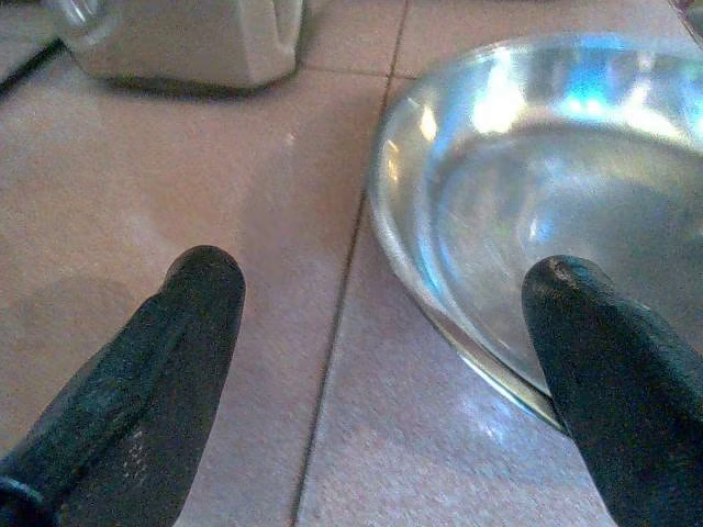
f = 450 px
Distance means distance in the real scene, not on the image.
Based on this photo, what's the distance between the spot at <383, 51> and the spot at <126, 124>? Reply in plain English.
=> roughly 13.9 cm
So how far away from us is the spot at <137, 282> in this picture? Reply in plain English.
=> Close to 14.9 cm.
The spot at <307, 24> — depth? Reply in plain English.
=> It's roughly 25.8 cm from the lens.
